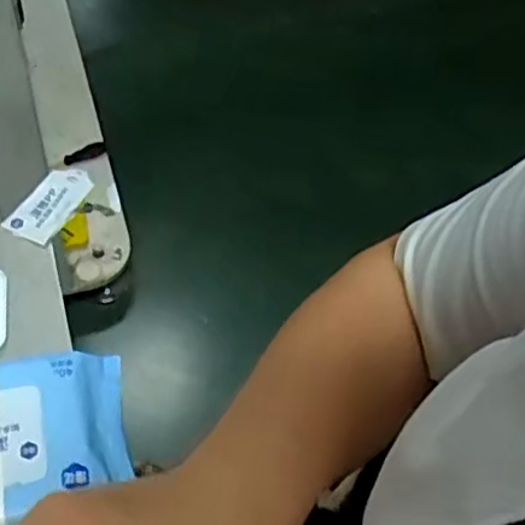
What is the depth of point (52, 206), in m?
0.56
